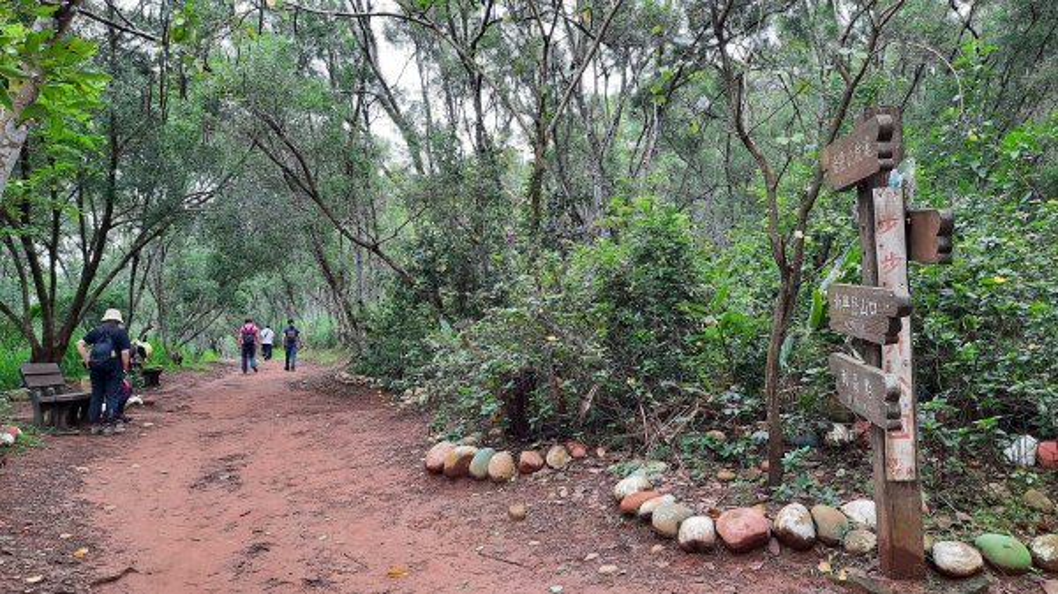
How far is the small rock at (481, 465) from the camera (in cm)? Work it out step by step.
Opposite edges: (486, 446), (475, 479)
Real span ≈ 29.4 cm
Span in pixels = √((486 − 475)² + (479 − 446)²) = 35 px
Focal length ≈ 650 px
Depth = focal length × real span / span in pixels = 650 × 29.4 / 35 = 546.0 cm
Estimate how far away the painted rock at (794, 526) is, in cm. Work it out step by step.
Opposite edges: (795, 502), (795, 549)
Real span ≈ 26.8 cm
Span in pixels = 549 − 502 = 47 px
Depth = focal length × real span / span in pixels = 650 × 26.8 / 47 = 370.6 cm
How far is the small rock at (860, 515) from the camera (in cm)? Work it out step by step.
Opposite edges: (840, 508), (875, 508)
Real span ≈ 21.1 cm
Span in pixels = 875 − 840 = 35 px
Depth = focal length × real span / span in pixels = 650 × 21.1 / 35 = 391.9 cm
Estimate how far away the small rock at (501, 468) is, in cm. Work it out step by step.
Opposite edges: (502, 451), (501, 482)
Real span ≈ 26.9 cm
Span in pixels = √((502 − 501)² + (482 − 451)²) = 31 px
Depth = focal length × real span / span in pixels = 650 × 26.9 / 31 = 564.0 cm
